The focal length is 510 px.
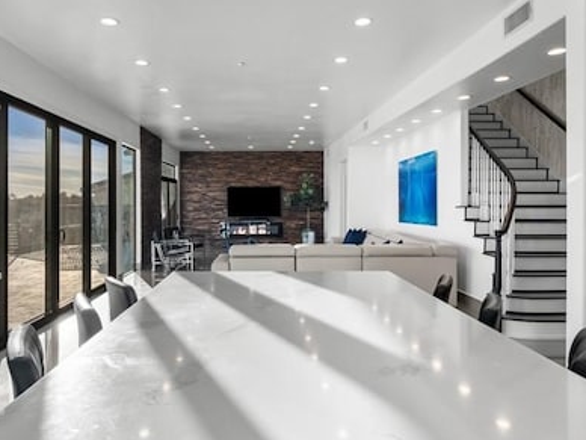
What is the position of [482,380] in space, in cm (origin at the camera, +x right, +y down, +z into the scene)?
(41, 35, 116)

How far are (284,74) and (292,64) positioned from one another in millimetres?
437

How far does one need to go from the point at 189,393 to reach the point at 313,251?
510 cm

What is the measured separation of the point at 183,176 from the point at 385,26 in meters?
10.3

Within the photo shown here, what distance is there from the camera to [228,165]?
544 inches

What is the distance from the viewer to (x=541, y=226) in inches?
244

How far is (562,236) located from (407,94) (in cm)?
242

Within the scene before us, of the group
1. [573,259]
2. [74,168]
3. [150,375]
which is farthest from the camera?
[74,168]

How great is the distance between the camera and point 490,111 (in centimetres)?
862

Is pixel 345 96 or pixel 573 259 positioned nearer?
pixel 573 259

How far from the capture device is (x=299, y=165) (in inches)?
552

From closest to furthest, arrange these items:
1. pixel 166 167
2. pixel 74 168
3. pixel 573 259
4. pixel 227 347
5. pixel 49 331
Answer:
1. pixel 227 347
2. pixel 573 259
3. pixel 49 331
4. pixel 74 168
5. pixel 166 167

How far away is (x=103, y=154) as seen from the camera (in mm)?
7361

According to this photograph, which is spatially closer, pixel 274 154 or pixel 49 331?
pixel 49 331

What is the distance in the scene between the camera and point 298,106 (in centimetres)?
750

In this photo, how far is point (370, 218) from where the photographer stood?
1064cm

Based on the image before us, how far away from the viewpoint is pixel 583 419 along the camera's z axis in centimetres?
96

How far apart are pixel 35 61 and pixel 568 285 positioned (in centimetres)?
488

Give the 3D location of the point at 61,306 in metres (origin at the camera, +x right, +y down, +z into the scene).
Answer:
(-2.74, 1.01, 5.90)

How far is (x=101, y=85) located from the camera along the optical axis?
5888 millimetres

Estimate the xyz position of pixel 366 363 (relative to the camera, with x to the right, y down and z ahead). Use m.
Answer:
(0.17, 0.34, 1.25)

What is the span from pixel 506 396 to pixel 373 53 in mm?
4291

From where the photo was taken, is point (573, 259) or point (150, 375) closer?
point (150, 375)
